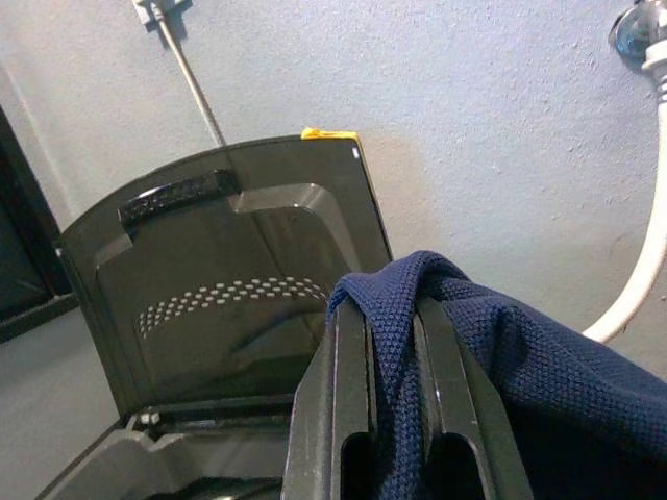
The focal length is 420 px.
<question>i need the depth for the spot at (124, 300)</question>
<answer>20.9 in</answer>
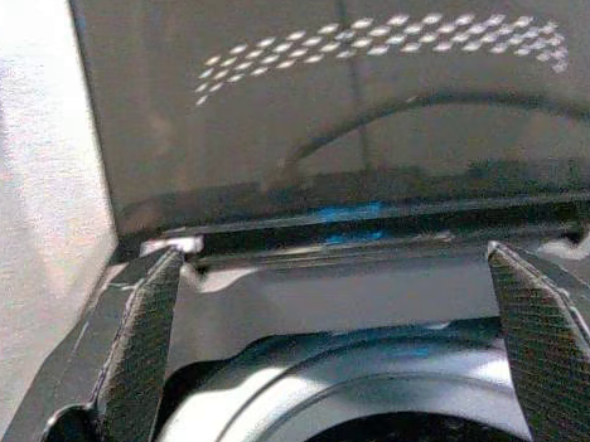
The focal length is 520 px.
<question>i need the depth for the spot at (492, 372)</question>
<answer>19.8 in</answer>
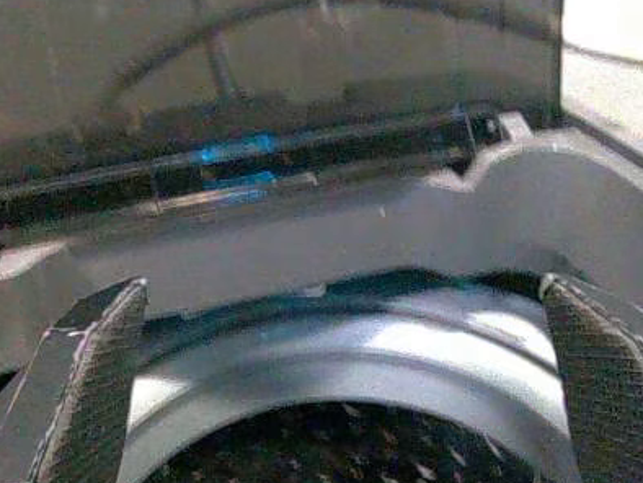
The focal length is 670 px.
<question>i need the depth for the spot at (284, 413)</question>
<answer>21.5 in</answer>
